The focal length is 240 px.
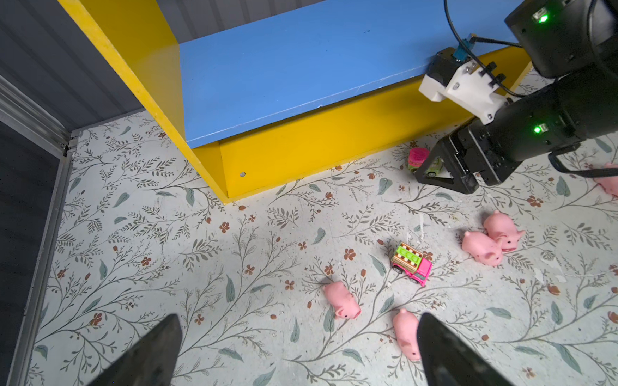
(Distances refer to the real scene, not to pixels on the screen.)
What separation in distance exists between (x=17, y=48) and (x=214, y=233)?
477mm

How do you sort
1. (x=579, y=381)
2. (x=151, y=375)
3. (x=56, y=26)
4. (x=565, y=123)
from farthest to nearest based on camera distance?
1. (x=56, y=26)
2. (x=579, y=381)
3. (x=565, y=123)
4. (x=151, y=375)

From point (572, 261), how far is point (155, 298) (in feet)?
1.836

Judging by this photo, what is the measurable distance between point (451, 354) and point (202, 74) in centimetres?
37.4

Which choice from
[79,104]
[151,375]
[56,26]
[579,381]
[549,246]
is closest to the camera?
[151,375]

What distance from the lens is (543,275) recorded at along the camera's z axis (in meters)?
0.313

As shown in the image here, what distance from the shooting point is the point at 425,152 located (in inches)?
15.59

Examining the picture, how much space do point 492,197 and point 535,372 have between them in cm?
20.3

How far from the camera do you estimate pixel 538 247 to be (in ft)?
1.079

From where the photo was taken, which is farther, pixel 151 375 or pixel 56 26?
pixel 56 26

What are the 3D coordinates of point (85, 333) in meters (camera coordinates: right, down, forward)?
(-0.309, 0.182, 0.316)

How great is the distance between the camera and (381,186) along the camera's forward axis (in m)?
0.388

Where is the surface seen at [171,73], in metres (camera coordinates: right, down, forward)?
(-0.174, -0.142, 0.293)

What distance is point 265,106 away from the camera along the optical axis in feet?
0.939

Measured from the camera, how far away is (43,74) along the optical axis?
440mm

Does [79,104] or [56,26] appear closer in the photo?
[56,26]

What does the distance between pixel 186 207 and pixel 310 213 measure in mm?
210

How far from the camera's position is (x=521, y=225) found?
0.344m

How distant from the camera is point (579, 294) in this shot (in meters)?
0.301

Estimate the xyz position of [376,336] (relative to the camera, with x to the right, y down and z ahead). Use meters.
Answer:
(0.082, 0.163, 0.294)

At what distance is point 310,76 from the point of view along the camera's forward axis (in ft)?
0.999

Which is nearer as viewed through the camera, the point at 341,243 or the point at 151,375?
the point at 151,375

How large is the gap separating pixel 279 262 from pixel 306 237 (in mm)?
52
